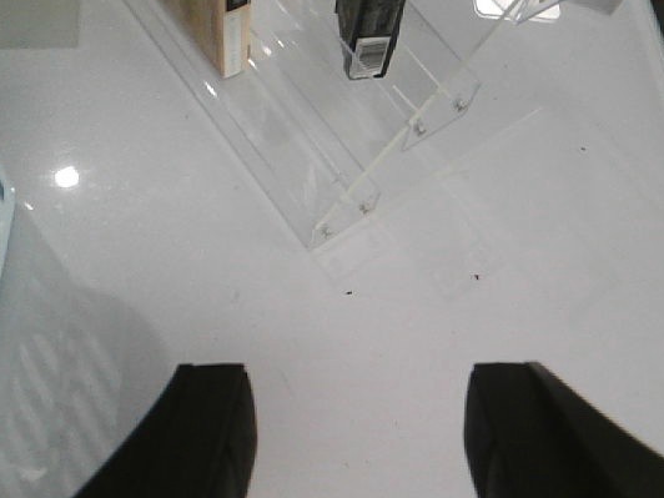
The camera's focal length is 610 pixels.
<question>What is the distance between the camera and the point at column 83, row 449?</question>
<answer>roughly 340 millimeters</answer>
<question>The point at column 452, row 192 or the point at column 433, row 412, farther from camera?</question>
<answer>the point at column 452, row 192</answer>
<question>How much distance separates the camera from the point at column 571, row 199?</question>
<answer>roughly 444 millimeters</answer>
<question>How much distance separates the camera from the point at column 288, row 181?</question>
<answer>roughly 419 millimeters</answer>
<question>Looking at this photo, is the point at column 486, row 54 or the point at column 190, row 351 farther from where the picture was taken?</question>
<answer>the point at column 486, row 54</answer>
